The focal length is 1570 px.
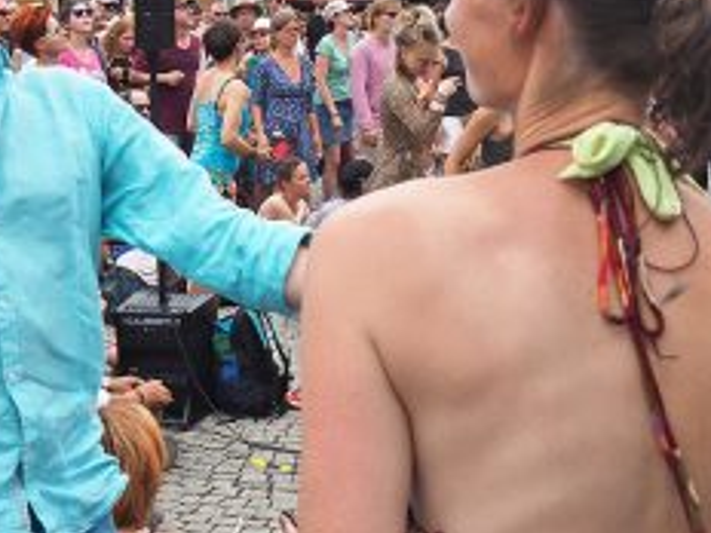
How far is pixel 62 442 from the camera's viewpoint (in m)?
2.48

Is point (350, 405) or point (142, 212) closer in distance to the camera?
point (350, 405)

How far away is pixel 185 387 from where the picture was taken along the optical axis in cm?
757

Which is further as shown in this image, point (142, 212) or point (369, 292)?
point (142, 212)

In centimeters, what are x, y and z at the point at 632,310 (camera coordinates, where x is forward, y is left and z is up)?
(146, -26, -4)

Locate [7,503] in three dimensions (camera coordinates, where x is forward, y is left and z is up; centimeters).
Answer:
(239, 53, -36)

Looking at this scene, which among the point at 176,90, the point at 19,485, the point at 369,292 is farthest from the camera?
the point at 176,90

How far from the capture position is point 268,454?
6.97 metres

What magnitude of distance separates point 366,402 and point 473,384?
0.33ft

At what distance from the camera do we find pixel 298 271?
8.02 feet

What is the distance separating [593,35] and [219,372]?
6400mm

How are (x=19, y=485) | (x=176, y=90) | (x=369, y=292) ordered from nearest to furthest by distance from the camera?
(x=369, y=292), (x=19, y=485), (x=176, y=90)

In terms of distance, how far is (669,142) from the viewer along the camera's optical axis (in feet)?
5.28

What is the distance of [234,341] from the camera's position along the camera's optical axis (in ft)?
25.5

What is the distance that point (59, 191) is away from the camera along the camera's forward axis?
2.54m

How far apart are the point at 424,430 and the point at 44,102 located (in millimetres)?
1362

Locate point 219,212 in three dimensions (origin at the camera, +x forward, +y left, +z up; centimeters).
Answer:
(259, 22, 9)

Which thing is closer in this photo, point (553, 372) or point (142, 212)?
point (553, 372)

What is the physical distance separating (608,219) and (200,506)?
4.91m

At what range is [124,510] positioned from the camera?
3505 millimetres

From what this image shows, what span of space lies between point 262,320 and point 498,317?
655 cm

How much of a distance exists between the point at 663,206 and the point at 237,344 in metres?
6.33

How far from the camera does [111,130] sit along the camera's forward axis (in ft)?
8.82
